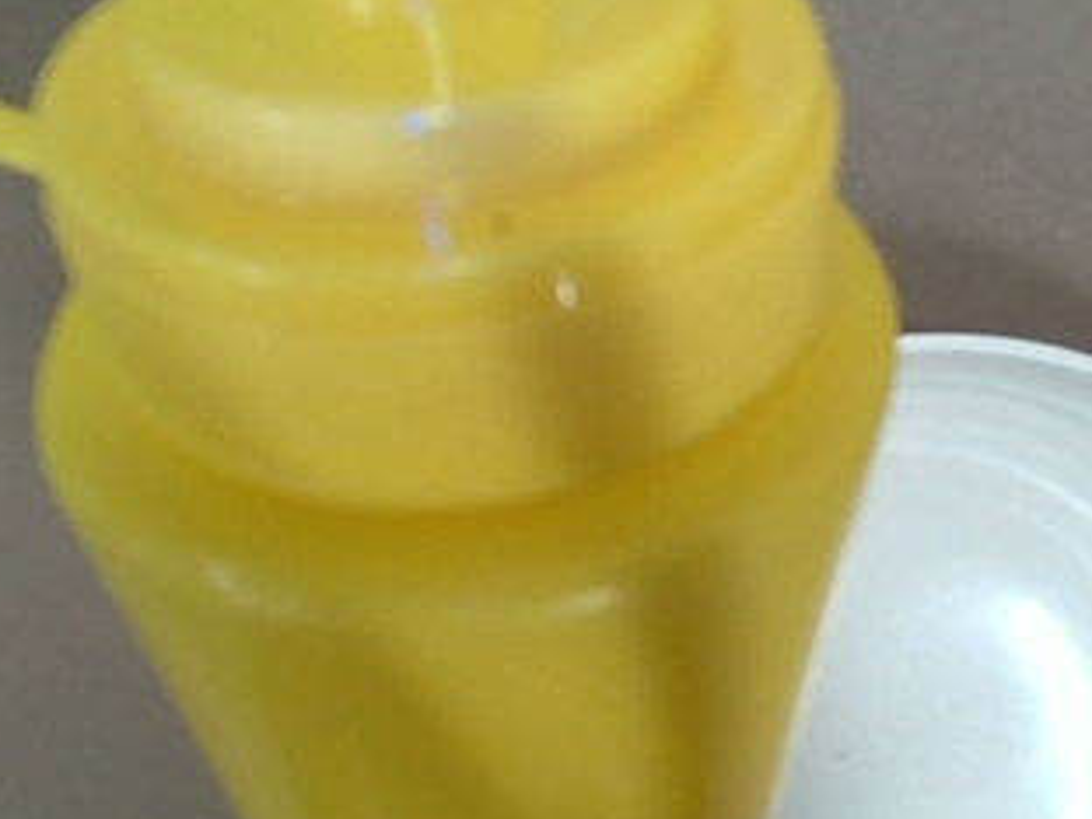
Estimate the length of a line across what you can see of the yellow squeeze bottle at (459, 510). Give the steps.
Physical span ≈ 14.7 cm
Edge pixels: (40, 399), (821, 606)
Span in pixels = √((821 − 40)² + (606 − 399)²) = 808 px
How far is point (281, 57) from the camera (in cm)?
20.2
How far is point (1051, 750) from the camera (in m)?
0.310
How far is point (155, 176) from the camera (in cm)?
20.3
